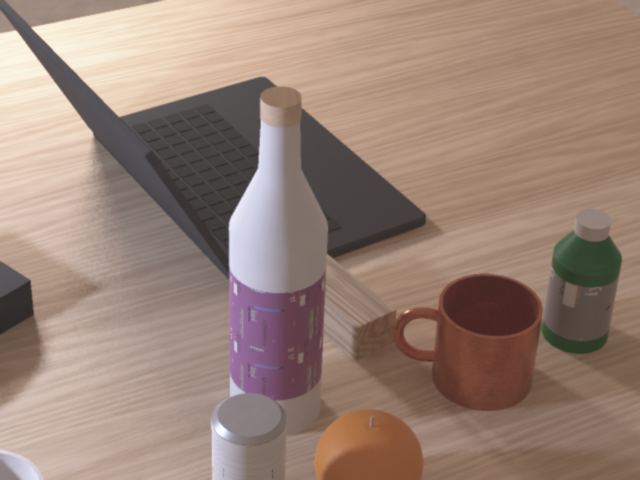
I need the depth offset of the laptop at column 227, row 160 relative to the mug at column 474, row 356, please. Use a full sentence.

With the mug at column 474, row 356 set to zero depth, the laptop at column 227, row 160 sits at 1.0 feet.

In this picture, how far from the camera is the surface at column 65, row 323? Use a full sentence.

The estimated depth of the surface at column 65, row 323 from the camera is 4.5 feet.

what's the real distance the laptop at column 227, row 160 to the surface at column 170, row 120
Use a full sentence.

In the real scene, the laptop at column 227, row 160 and the surface at column 170, row 120 are separated by 0.3 feet, point to point.

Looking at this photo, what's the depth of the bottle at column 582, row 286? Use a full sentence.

The distance between the camera and the bottle at column 582, row 286 comes out to 4.3 feet.

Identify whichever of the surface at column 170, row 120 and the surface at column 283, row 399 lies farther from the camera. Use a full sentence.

Of the two, the surface at column 170, row 120 and the surface at column 283, row 399, the farther is the surface at column 170, row 120.

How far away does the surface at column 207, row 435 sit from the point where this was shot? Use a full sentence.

From the viewpoint of this photo, the surface at column 207, row 435 is 4.1 feet away.

